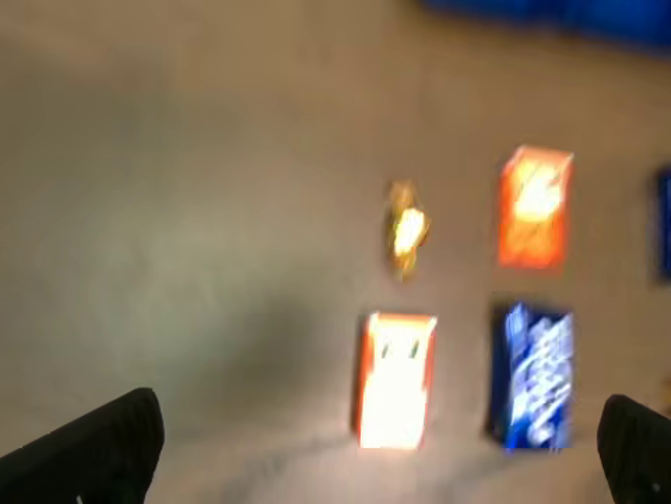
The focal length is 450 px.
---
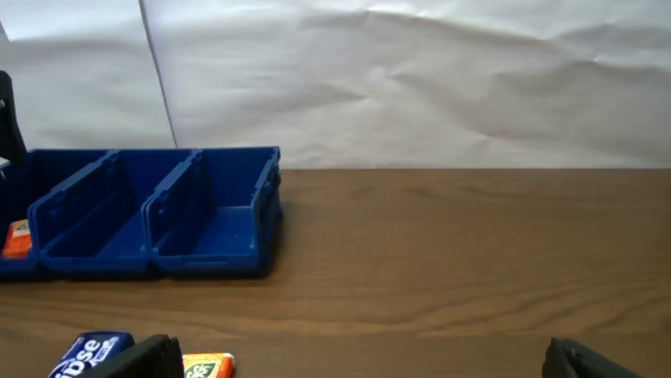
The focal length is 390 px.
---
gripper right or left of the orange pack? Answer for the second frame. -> right
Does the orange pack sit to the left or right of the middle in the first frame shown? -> right
